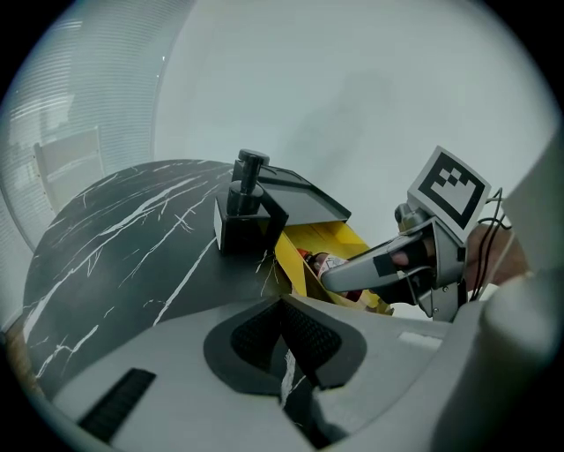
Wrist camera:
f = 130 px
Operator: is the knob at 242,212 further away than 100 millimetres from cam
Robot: yes
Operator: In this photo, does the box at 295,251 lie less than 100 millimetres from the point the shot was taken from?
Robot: no
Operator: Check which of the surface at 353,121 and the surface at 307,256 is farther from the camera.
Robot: surface at 353,121
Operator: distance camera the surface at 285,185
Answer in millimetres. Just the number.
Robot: 331
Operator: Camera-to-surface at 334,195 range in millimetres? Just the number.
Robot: 593
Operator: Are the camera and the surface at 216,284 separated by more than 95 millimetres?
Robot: yes
